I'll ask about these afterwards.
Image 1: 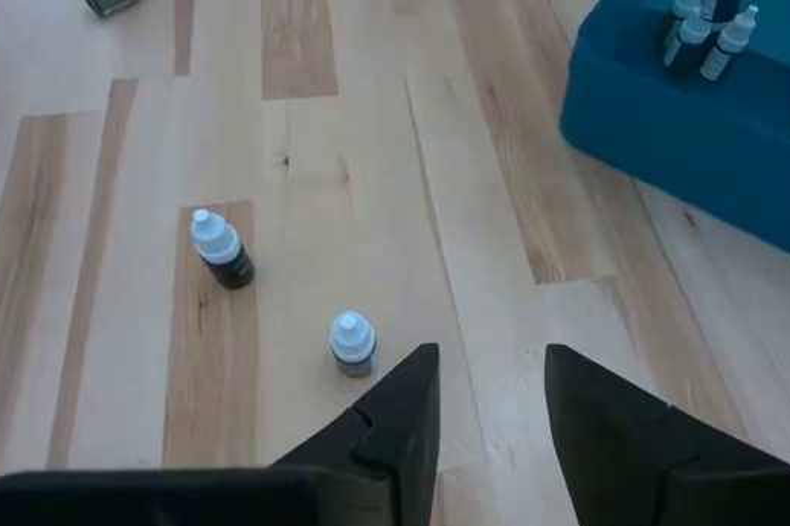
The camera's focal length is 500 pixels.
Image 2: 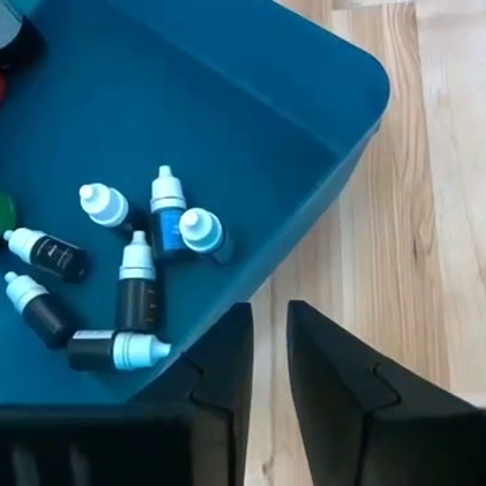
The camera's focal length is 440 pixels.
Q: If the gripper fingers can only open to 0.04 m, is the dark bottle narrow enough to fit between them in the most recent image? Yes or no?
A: Yes.
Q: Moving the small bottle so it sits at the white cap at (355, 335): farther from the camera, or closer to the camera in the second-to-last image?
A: Closer.
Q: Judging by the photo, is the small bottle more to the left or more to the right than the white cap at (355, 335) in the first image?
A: Right.
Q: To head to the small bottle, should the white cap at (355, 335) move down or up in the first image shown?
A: Up.
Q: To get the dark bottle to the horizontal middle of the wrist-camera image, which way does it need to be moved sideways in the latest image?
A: Right.
